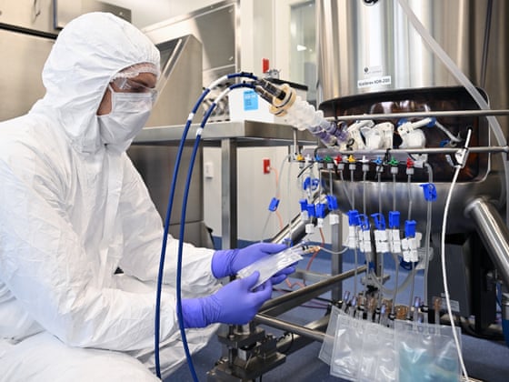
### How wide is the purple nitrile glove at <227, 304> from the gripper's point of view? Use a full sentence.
The purple nitrile glove at <227, 304> is approximately 0.10 metres in width.

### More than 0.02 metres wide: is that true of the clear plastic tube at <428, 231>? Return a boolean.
False

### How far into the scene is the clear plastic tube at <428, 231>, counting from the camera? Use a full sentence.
The clear plastic tube at <428, 231> sits 1.46 metres from the camera.

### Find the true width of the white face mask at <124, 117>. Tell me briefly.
The white face mask at <124, 117> measures 0.19 metres across.

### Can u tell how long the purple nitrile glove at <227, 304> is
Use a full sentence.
Judging from the image, the purple nitrile glove at <227, 304> is about 0.25 metres long.

